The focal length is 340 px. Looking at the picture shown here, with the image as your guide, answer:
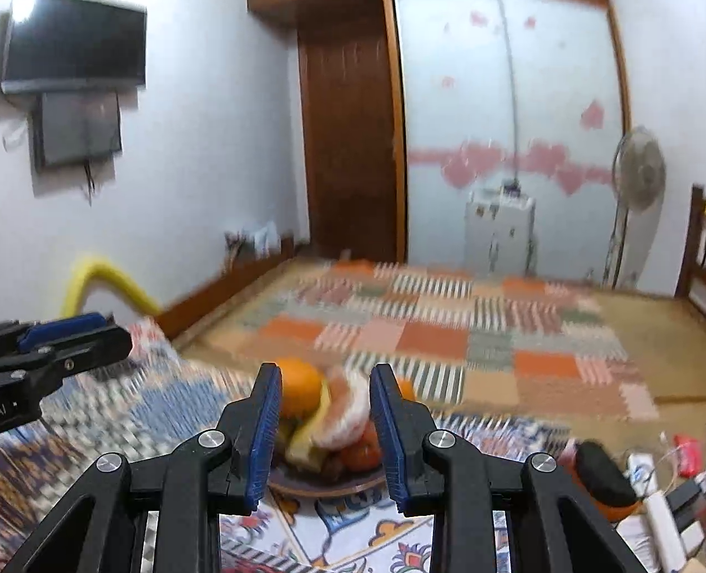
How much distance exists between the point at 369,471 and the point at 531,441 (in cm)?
18.0

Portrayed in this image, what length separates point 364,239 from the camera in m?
2.91

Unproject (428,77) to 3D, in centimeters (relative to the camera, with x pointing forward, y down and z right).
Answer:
(180.7, -128.2, 49.1)

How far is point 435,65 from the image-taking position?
176.0cm

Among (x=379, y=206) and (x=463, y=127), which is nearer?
(x=463, y=127)

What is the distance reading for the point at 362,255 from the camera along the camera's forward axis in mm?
2960

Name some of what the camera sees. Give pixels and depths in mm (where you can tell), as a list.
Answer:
- plate (324, 487): 255 mm
- dark orange-edged case (602, 471)

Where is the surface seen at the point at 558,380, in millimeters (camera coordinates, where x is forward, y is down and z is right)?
(674, 213, 481)

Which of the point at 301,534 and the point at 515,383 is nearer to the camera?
the point at 301,534

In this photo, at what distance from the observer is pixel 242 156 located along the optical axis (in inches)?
82.82

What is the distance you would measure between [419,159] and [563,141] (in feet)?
3.07

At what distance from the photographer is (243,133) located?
2085mm

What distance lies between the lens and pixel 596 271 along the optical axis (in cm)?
182.4

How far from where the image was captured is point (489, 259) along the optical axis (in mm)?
1724

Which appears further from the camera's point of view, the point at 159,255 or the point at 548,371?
the point at 159,255

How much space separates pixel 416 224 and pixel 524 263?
0.77 m

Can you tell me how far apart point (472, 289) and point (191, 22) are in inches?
80.16

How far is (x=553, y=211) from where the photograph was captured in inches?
71.93
